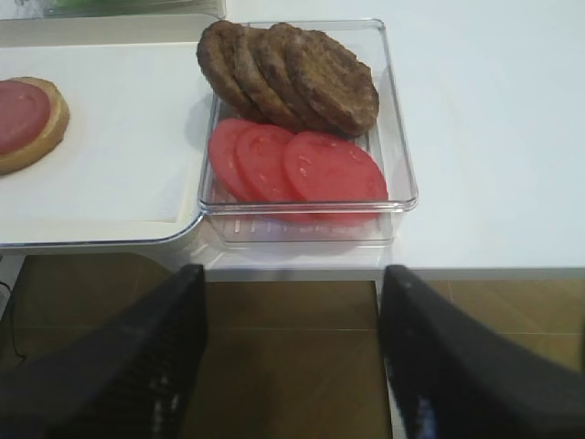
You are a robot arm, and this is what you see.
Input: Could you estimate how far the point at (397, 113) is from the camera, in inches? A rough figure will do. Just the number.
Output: 12
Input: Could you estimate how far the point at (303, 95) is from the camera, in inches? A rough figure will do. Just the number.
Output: 12
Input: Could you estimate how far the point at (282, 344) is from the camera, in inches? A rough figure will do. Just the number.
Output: 41
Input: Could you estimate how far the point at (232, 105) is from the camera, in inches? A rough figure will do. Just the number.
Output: 13
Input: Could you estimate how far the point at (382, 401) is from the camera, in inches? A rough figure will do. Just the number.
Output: 38
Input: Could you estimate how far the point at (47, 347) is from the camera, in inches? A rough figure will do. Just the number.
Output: 42
